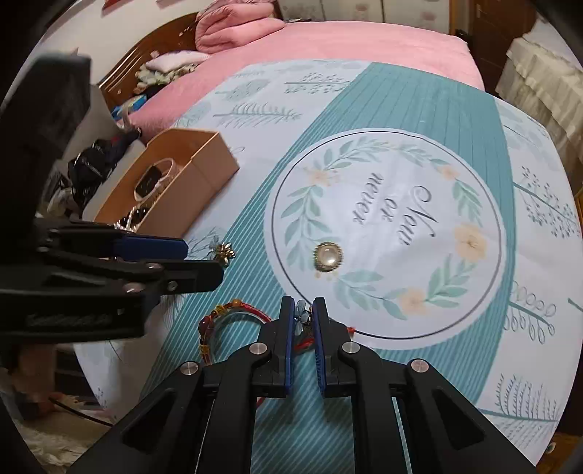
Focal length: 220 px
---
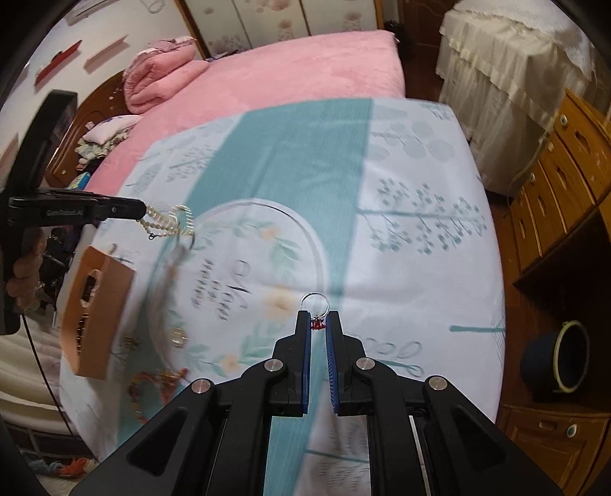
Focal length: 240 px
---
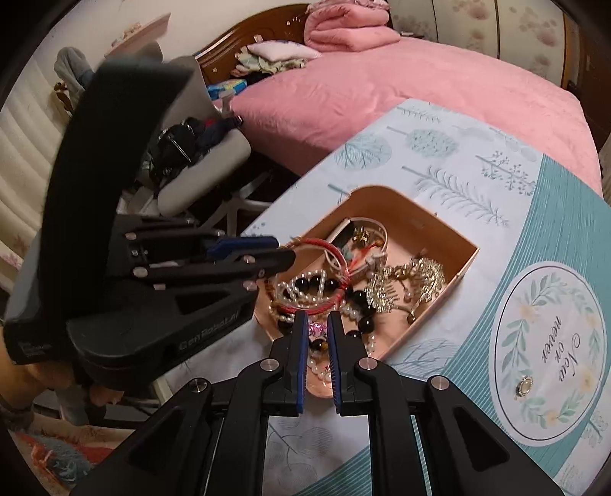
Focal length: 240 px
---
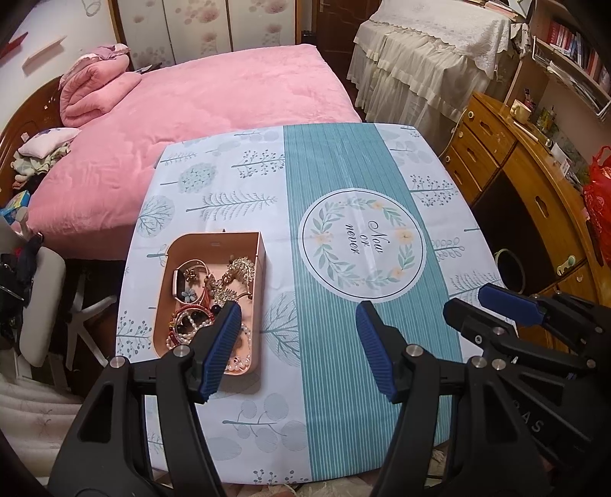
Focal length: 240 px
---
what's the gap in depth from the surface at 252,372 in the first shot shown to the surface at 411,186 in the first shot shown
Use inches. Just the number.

3.9

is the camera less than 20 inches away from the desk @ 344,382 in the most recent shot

Yes

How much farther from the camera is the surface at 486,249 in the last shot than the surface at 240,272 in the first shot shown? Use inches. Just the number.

7.1

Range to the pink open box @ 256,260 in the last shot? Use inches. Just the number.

11.2

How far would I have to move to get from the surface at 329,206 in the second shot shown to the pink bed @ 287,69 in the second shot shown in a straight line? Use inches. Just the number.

39.0

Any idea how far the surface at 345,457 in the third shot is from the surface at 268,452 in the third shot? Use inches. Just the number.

3.0

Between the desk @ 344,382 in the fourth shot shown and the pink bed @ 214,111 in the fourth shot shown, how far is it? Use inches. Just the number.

39.5

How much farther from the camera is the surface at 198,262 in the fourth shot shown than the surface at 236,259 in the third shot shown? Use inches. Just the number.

7.4

